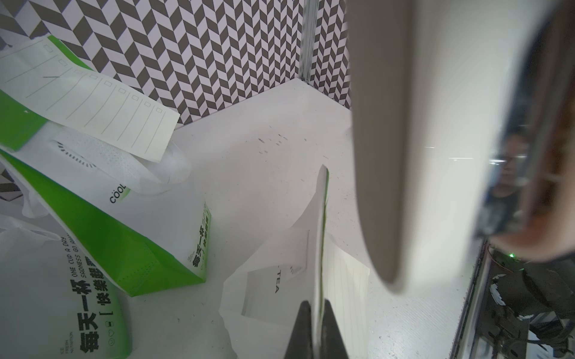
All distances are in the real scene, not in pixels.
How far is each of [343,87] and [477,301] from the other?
0.647 meters

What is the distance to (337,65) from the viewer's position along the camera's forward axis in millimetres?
673

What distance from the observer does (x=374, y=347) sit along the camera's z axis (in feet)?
0.995

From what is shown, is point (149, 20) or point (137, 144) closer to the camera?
point (137, 144)

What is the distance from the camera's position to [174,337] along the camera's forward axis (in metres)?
0.276

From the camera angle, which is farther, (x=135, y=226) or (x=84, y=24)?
(x=84, y=24)

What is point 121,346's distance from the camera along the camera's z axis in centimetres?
25.2

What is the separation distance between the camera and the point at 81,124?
0.163 meters

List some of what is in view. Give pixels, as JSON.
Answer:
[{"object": "cream receipt", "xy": [348, 280]}, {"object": "stapler", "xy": [405, 124]}]

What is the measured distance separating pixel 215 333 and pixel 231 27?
0.596 metres

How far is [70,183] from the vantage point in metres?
0.160

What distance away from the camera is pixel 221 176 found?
439 millimetres

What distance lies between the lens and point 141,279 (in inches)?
10.72

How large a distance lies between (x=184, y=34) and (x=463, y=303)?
0.734 metres

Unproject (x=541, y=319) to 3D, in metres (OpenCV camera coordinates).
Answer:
(0.373, 0.187, 0.315)

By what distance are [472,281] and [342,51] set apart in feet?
2.174

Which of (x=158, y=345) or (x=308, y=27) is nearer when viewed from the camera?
(x=158, y=345)

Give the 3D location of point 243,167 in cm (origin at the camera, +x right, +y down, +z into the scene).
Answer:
(-14.2, -5.3, 46.1)
